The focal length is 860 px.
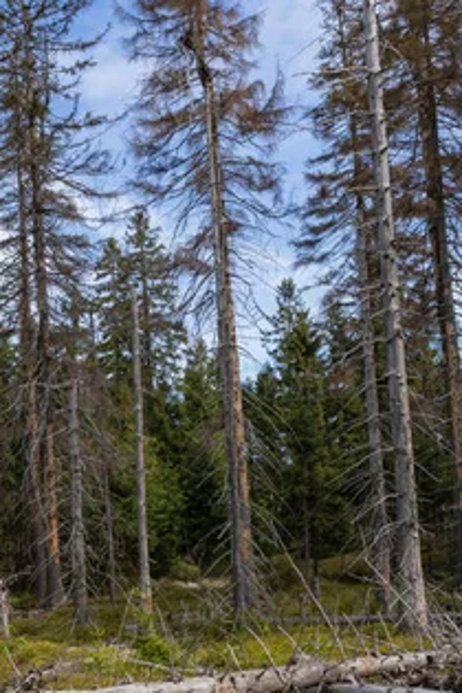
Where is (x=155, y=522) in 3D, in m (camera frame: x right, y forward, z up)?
(-2.78, 30.88, -6.47)

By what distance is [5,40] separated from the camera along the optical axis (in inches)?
841

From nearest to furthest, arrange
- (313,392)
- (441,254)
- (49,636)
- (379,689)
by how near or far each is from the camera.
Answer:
(379,689), (49,636), (441,254), (313,392)

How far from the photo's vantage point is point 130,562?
3193 cm

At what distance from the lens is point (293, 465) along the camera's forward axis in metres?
32.4

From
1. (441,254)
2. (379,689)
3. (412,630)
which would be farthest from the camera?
(441,254)

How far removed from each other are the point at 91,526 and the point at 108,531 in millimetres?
5640

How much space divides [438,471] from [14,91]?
59.9 feet

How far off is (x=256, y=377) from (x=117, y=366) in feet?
19.3

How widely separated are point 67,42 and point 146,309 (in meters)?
14.7

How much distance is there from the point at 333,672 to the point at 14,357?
18.4m

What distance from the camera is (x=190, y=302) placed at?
1712cm

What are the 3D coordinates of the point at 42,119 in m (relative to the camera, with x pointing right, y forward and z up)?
(-4.80, 22.06, 5.70)

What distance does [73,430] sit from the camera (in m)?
18.6

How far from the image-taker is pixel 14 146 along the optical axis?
72.0ft

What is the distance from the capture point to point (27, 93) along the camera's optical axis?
21919 mm

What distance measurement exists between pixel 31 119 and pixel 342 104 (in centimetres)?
776

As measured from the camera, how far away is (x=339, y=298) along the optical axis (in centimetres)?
2117

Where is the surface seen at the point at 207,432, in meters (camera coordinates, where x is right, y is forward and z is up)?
(-0.47, 17.16, -1.74)

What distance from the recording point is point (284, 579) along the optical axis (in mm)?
32066

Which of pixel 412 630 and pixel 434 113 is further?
pixel 434 113

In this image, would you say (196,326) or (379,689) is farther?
(196,326)

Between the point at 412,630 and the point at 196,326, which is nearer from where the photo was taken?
the point at 412,630
